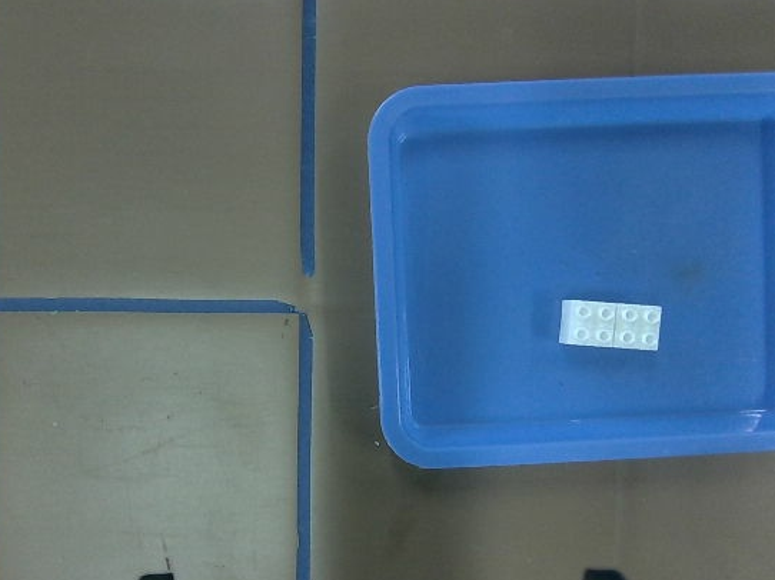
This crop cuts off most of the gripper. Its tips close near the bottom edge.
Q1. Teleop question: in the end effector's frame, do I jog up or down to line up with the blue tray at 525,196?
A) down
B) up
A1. B)

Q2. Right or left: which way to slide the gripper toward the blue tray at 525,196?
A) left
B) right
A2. B)

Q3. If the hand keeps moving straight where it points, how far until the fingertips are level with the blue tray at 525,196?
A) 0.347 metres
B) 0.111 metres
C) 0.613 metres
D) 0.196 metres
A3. A)

